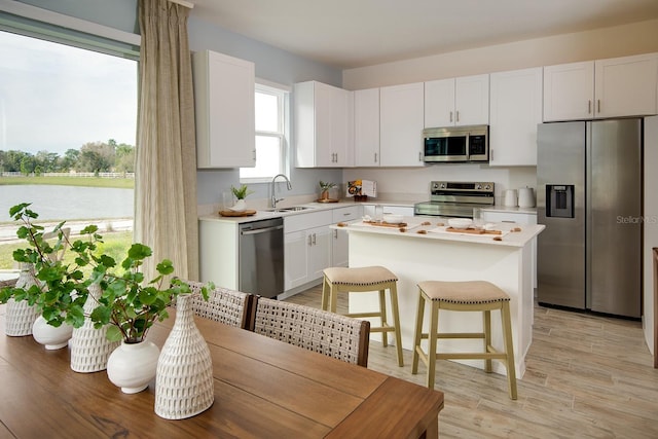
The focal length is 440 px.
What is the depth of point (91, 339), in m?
1.14
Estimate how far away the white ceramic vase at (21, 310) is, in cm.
140.3
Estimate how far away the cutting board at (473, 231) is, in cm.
275.5
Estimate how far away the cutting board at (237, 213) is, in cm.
403.1
